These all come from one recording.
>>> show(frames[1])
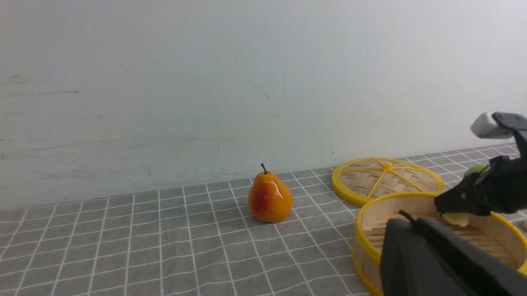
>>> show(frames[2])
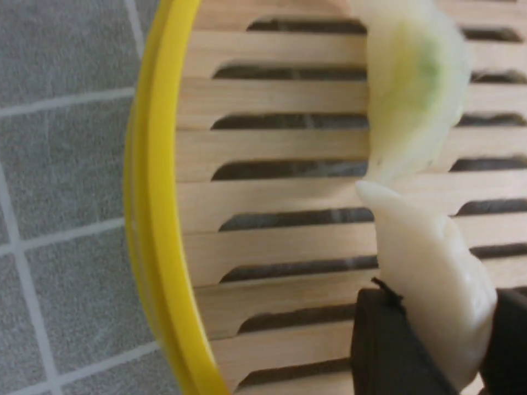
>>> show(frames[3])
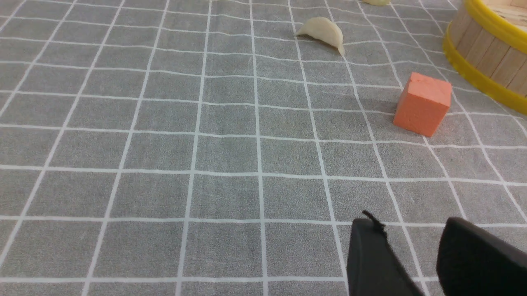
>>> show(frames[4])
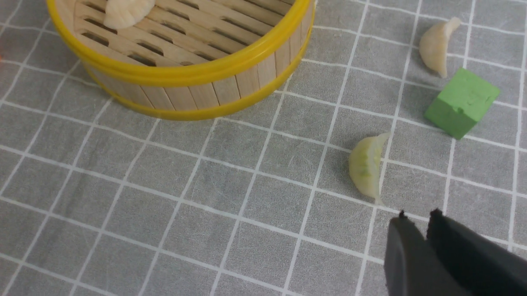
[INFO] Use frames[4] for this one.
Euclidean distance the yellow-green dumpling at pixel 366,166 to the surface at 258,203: 88mm
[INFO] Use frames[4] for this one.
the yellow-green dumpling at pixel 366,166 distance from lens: 280mm
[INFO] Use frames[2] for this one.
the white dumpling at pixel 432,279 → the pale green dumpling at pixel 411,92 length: 55mm
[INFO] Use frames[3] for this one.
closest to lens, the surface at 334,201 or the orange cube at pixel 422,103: the surface at 334,201
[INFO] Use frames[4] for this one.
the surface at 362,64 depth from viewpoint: 343mm
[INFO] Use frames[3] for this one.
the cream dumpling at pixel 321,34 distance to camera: 416mm
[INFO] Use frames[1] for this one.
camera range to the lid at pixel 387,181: 741mm
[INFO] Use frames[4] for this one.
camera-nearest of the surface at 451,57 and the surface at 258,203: the surface at 258,203
